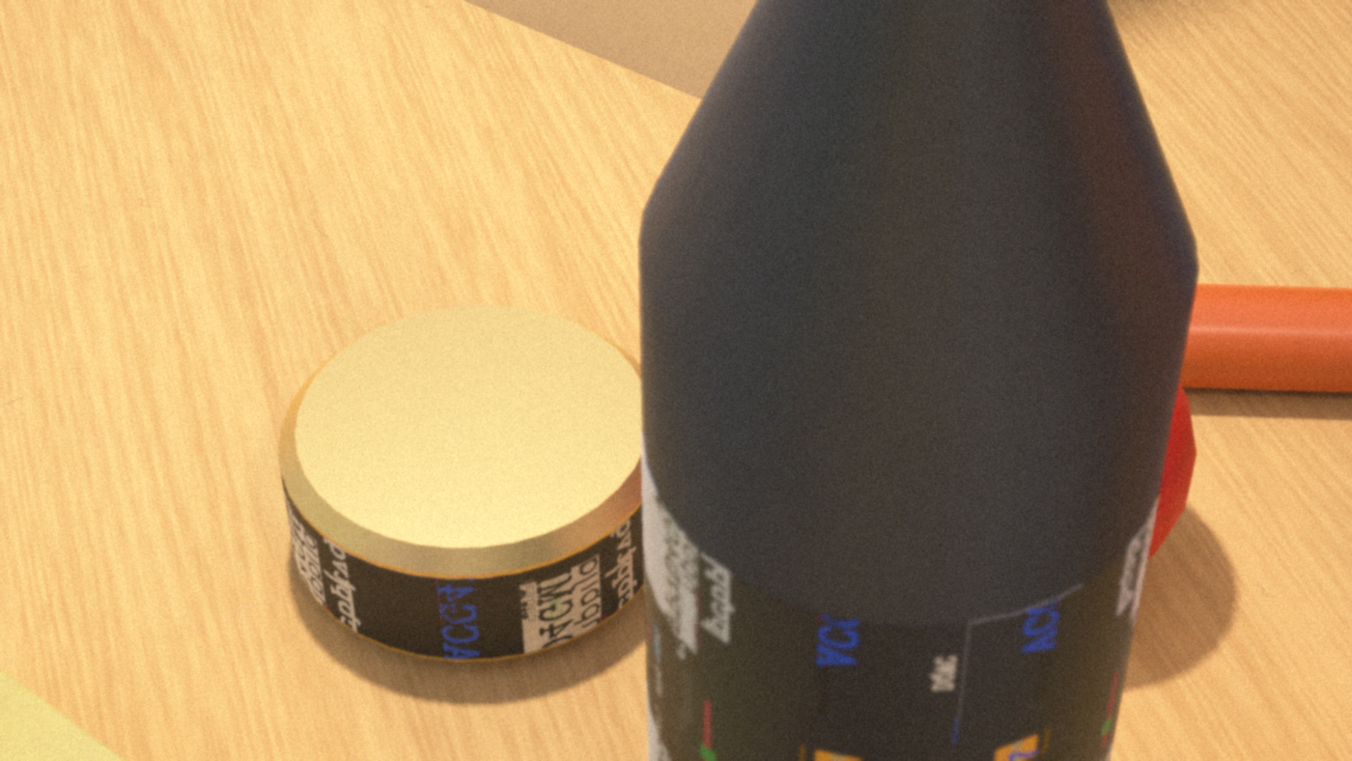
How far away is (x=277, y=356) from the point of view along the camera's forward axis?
1.933 feet

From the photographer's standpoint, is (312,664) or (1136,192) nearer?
(1136,192)

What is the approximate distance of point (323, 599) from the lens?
51.9 cm

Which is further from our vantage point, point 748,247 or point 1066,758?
point 1066,758

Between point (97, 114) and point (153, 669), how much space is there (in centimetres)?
20.8

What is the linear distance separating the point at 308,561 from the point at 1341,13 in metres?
0.360

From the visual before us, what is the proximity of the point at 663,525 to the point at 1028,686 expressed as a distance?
56 mm

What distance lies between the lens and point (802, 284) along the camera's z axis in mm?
297

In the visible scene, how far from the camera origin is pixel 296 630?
1.715 ft

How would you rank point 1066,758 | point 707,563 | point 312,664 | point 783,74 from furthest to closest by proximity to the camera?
point 312,664 → point 1066,758 → point 707,563 → point 783,74

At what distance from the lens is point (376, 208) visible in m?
0.633

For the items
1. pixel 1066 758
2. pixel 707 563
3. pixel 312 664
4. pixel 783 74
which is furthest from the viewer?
pixel 312 664

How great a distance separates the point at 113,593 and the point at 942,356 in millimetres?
288

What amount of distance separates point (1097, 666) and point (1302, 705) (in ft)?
0.579

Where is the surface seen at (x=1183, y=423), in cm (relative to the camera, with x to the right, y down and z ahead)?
(10.7, 0.9, 50.3)

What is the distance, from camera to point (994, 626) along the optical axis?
1.064ft

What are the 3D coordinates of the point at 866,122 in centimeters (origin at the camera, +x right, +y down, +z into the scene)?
(2.3, -3.1, 28.7)

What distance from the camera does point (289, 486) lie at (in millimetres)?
511

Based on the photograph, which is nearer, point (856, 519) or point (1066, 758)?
point (856, 519)

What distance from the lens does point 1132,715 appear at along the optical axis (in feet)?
1.653

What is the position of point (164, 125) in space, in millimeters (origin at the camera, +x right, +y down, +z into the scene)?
(-141, -70, 661)

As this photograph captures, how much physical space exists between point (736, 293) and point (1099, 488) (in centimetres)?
5.6

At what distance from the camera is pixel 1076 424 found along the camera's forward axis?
303mm
